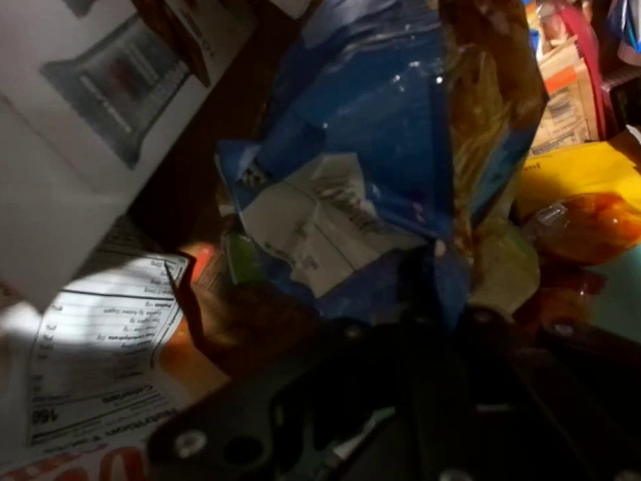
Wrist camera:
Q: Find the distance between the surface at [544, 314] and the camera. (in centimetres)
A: I'd estimate 22.7 centimetres.
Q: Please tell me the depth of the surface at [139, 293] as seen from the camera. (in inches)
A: Somewhere near 13.3 inches.
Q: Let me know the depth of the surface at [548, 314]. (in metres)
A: Depth: 0.226 metres.
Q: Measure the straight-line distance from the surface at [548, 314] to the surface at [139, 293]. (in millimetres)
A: Straight line: 256 millimetres.
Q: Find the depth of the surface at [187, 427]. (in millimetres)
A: That's 90 millimetres.
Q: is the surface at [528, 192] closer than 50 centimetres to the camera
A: Yes
